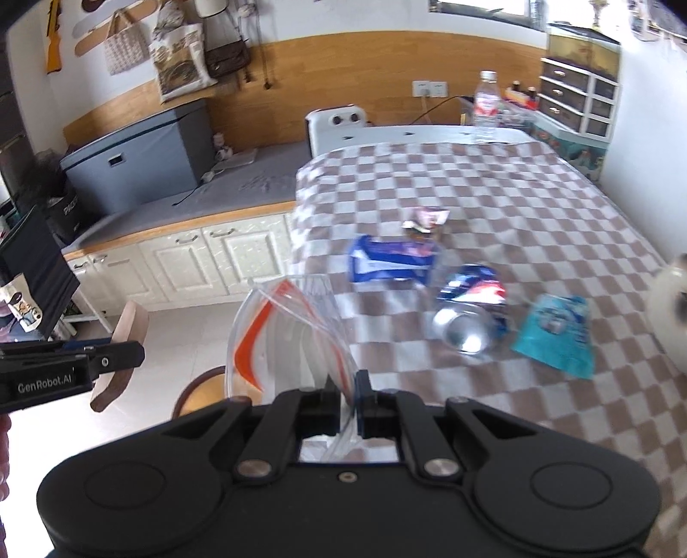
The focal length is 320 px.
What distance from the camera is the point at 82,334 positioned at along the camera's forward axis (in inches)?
54.40

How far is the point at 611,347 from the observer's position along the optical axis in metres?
0.30

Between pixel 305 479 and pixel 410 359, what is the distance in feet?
0.94

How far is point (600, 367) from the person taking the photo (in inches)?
11.31

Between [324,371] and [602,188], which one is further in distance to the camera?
[602,188]

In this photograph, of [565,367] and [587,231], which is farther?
[587,231]

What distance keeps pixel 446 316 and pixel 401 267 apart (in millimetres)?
94

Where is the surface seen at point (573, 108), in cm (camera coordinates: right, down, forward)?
(88.8, -75.4, 87.2)

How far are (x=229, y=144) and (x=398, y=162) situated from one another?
114.7 cm

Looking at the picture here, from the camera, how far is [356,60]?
1.17m

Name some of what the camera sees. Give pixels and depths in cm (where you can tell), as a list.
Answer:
- orange zip strip [248,350]: 12.7 cm
- round stool [202,395]: 61.5 cm
- checked tablecloth [494,202]: 53.9 cm
- water bottle [485,107]
- small crumpled wrapper [425,219]: 46.7 cm
- teal packet [554,335]: 29.3 cm

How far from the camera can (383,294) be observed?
1.302 ft

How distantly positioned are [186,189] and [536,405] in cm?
141.0

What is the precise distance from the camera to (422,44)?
3.642ft

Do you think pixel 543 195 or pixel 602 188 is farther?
pixel 602 188

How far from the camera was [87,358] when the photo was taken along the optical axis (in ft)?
0.43

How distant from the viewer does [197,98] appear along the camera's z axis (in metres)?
1.19

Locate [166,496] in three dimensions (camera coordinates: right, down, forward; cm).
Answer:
(-3.3, 3.6, 4.2)
